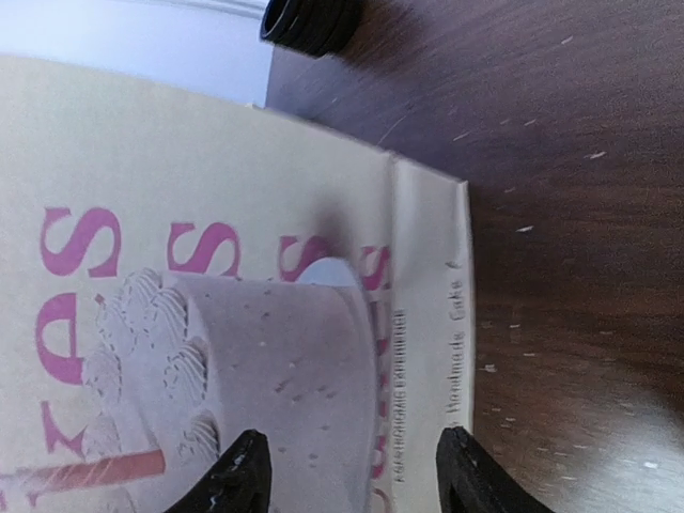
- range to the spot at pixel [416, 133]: 225 millimeters
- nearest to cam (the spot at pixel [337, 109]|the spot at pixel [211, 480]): The spot at pixel [211, 480]
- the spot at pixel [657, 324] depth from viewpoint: 96 millimeters
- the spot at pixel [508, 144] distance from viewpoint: 162 millimeters
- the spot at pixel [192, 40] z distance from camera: 570 millimeters
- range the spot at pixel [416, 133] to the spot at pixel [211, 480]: 219 millimeters
